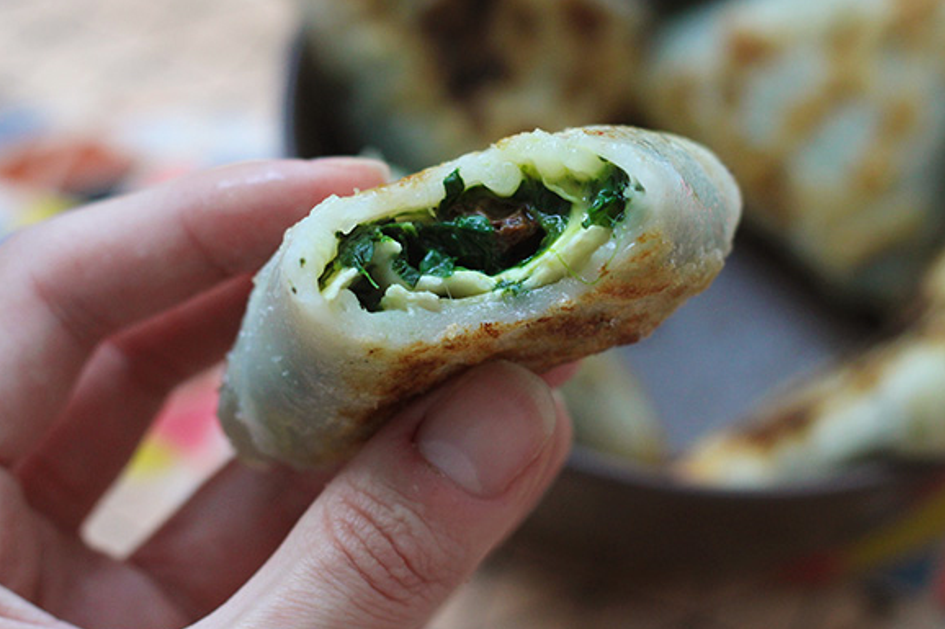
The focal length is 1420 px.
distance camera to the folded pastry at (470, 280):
18.0 centimetres
